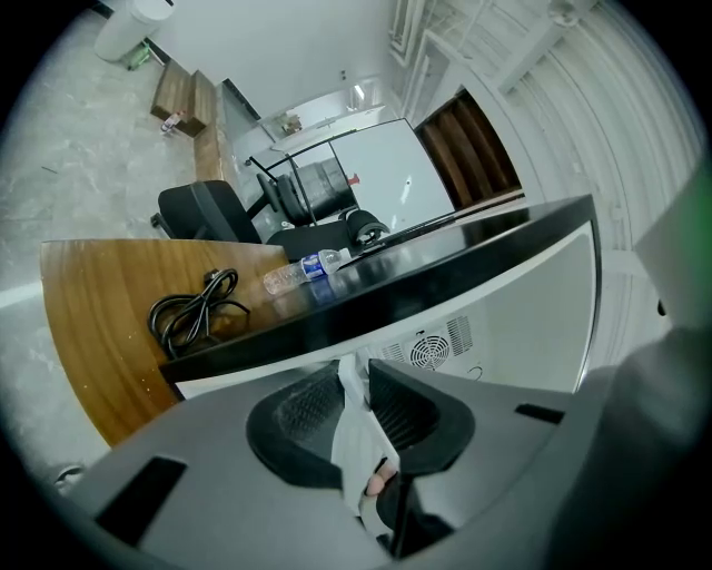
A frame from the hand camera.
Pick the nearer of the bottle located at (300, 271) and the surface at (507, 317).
The closer one is the surface at (507, 317).
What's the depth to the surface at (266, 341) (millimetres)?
The depth is 85 mm.
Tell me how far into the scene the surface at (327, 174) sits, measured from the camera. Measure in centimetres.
Close to 187.4 cm.
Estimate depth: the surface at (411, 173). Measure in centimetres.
It's roughly 144.9 cm from the lens.
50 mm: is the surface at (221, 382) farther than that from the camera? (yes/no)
Yes
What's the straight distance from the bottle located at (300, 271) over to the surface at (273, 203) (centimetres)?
My estimate is 74.2 cm.
